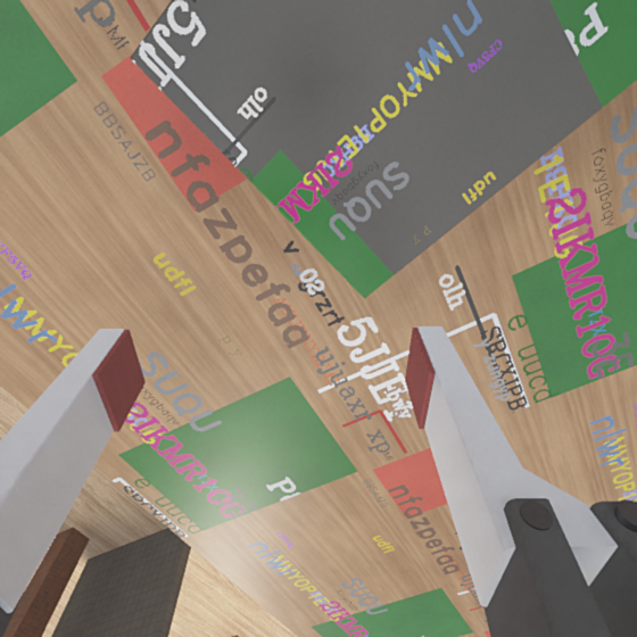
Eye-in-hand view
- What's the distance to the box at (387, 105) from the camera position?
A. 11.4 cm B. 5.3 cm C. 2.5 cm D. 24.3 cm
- A. 11.4 cm
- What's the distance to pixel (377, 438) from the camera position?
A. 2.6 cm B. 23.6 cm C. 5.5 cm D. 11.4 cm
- B. 23.6 cm
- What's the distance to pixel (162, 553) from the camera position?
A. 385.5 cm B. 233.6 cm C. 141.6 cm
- C. 141.6 cm
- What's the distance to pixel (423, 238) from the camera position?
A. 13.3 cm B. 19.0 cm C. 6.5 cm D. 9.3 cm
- A. 13.3 cm
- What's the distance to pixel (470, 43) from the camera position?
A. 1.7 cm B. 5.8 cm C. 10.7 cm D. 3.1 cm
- C. 10.7 cm
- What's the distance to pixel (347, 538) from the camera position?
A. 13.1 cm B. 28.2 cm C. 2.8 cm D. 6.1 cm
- B. 28.2 cm
